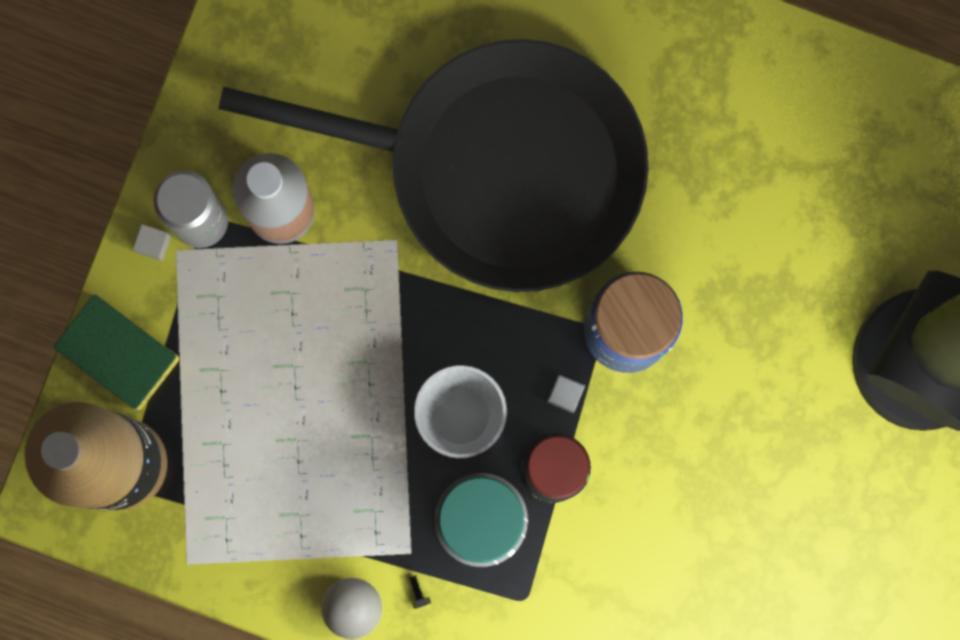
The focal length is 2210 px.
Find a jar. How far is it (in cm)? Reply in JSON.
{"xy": [633, 322], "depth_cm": 195.3}
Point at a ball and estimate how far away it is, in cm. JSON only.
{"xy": [351, 608], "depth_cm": 201.1}
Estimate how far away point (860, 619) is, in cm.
206.9
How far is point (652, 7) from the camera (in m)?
2.126
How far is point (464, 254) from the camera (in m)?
2.093
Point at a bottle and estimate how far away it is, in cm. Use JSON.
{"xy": [274, 198], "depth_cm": 195.0}
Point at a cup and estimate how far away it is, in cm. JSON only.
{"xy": [460, 411], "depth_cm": 208.2}
